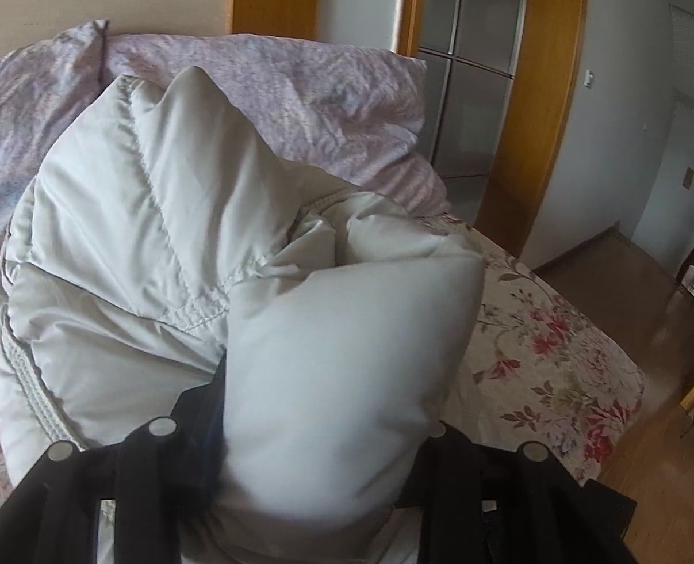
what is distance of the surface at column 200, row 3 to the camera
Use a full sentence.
The surface at column 200, row 3 has a depth from the camera of 15.5 inches.

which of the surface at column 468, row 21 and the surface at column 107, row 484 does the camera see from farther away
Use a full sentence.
Given the surface at column 468, row 21 and the surface at column 107, row 484, the farther one from the lens is the surface at column 468, row 21.

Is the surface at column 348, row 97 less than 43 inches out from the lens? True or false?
true

